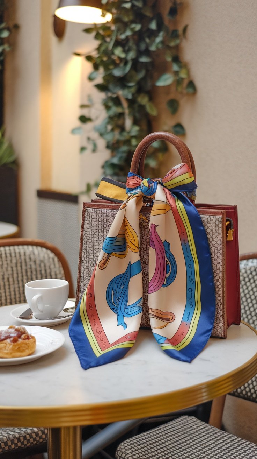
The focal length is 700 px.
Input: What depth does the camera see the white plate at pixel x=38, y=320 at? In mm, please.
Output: 1498 mm
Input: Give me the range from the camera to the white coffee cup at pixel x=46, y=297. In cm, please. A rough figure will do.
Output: 147 cm
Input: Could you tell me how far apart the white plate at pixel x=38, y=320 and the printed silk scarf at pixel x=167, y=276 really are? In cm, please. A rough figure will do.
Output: 30 cm
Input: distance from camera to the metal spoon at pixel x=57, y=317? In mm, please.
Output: 1520 mm
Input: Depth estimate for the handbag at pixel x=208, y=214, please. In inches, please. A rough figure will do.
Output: 56 in
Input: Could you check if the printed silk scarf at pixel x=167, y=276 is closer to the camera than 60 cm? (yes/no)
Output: no
